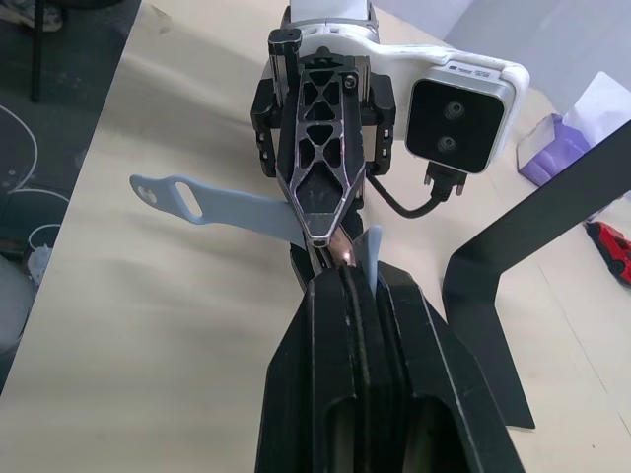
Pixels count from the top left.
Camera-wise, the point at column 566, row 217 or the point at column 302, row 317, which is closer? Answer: the point at column 302, row 317
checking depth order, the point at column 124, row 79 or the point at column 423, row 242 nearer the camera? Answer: the point at column 124, row 79
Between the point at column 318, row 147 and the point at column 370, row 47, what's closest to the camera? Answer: the point at column 318, row 147
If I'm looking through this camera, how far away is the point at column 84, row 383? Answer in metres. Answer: 0.147 m
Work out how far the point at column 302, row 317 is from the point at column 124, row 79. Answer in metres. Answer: 0.258 m
